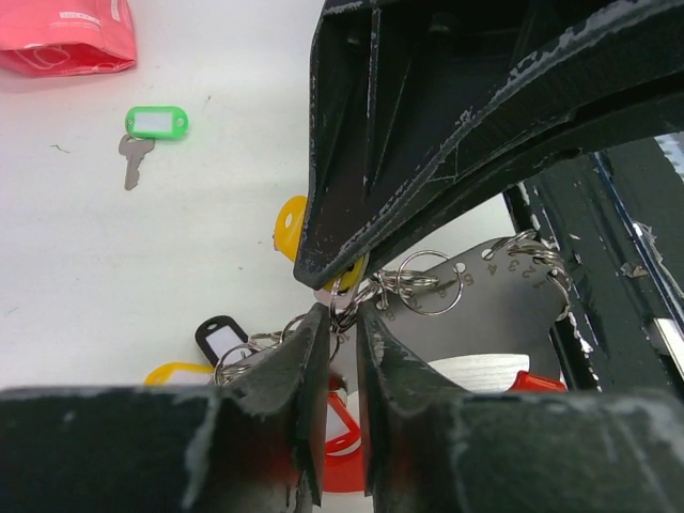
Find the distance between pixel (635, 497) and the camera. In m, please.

0.028 metres

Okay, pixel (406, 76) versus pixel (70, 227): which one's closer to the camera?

pixel (406, 76)

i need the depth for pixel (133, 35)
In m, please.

0.348 metres

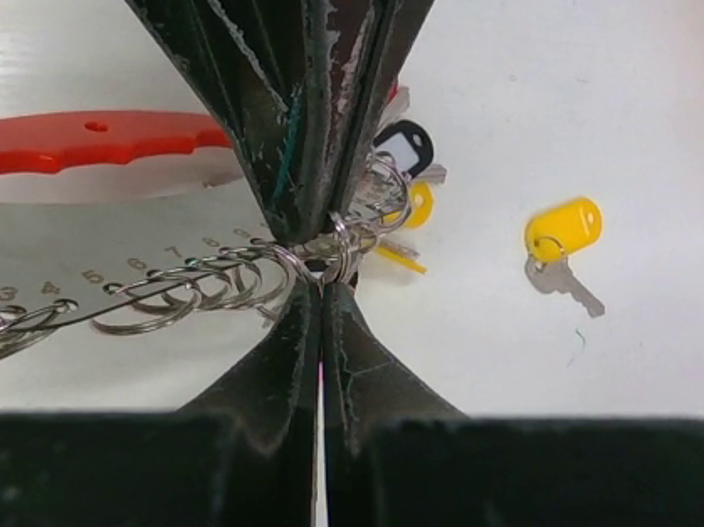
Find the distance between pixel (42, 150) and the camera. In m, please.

0.164 metres

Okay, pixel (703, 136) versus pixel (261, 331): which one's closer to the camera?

pixel (261, 331)

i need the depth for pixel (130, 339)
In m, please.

0.213 metres

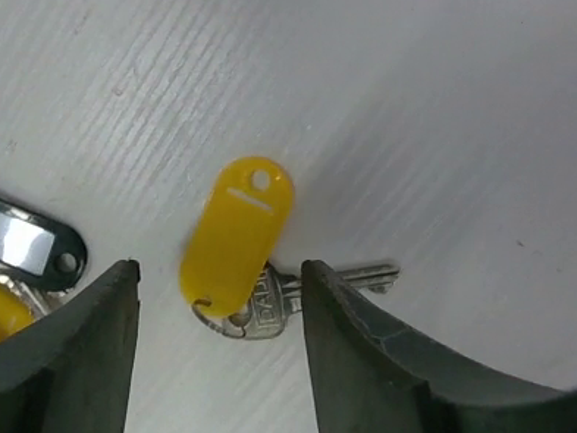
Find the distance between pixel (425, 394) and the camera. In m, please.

0.068 metres

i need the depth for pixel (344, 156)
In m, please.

0.155 metres

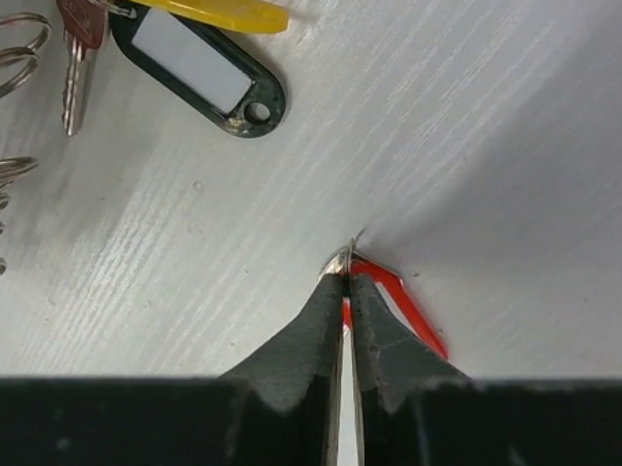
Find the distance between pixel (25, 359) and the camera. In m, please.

0.227 metres

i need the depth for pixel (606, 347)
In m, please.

0.149 metres

